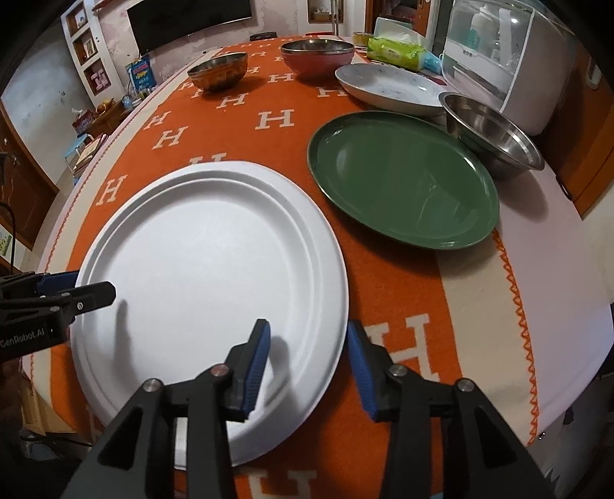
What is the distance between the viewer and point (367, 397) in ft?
0.241

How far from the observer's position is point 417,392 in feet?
0.204

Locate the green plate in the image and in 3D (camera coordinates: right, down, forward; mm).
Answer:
(403, 180), at (79, -70, 177)

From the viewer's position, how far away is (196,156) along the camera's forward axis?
0.707 feet

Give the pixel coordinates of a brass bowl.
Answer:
(218, 71)

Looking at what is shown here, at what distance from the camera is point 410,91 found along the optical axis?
27.1 centimetres

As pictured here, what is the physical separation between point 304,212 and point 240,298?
6.8cm

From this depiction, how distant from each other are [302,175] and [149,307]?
160mm

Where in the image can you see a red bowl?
(318, 56)

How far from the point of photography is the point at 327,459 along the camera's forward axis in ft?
0.320

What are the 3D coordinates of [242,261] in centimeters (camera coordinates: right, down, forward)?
(-4.3, -0.2, 15.1)

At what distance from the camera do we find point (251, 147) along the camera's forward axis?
21.4 centimetres

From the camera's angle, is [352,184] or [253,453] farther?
[352,184]

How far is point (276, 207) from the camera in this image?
15.7 cm

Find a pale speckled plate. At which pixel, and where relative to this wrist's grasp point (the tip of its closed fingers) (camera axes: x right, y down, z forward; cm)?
(391, 88), offset (12.9, -31.1, 14.5)

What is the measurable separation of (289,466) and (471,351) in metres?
0.133

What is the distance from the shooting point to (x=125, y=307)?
138 millimetres

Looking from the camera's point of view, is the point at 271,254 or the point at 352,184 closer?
the point at 271,254

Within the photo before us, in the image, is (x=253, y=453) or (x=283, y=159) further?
(x=283, y=159)

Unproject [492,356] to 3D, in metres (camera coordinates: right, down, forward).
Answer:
(0.127, 0.063, 0.116)

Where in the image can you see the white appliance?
(510, 58)

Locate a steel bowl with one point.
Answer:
(495,131)

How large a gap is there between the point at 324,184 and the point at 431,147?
0.134 metres
